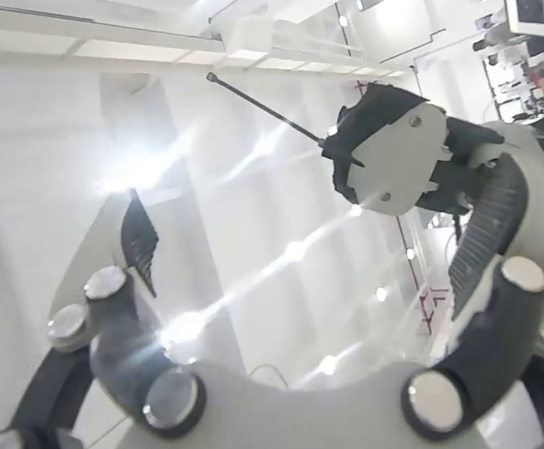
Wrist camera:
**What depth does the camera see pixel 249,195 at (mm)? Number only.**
5575

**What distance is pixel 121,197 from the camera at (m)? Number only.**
0.106

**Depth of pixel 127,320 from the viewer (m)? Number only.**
0.081

